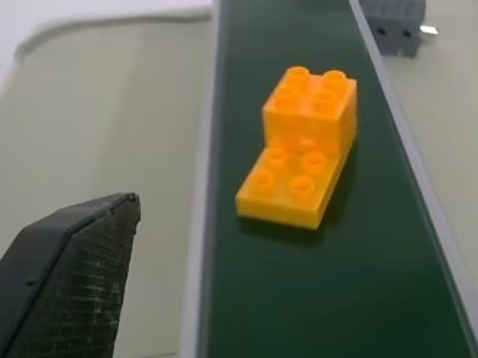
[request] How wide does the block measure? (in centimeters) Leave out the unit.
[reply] 3.1
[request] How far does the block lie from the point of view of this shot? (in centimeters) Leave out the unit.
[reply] 20.5
